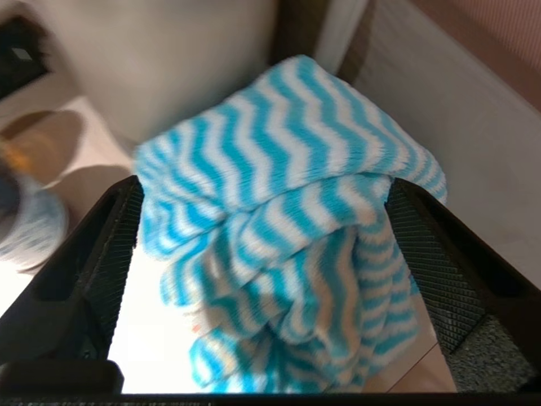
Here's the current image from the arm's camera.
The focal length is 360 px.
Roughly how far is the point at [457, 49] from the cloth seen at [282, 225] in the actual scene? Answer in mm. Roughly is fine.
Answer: 115 mm
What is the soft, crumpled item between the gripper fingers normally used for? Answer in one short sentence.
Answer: It looks like a cloth, which is normally used for wiping or drying things.
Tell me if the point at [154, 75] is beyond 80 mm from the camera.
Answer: Yes
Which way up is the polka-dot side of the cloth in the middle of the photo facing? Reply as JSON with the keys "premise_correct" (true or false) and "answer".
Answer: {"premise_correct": false, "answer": "The cloth has no polka dots that can be seen; it has a wavy zigzag stripe pattern."}
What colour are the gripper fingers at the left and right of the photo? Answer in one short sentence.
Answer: The gripper fingers are black.
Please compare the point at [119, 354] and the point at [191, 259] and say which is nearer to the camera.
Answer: The point at [191, 259]
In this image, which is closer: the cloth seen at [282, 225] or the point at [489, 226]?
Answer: The cloth seen at [282, 225]
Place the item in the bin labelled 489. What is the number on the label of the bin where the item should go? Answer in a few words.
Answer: Bin 489
